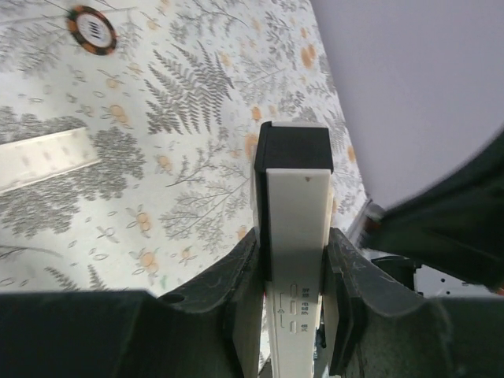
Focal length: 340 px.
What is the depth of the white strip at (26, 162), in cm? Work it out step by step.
Physical size: about 2.8 cm
Edges: (20, 141), (33, 182)
Size in pixels = sqrt((33 - 20)^2 + (182 - 141)^2) = 43 px
Depth = focal length * physical size / size in pixels = 340 * 2.8 / 43 = 22.1 cm
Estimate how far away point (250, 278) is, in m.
0.09
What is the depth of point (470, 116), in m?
0.70
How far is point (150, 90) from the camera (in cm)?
32.8
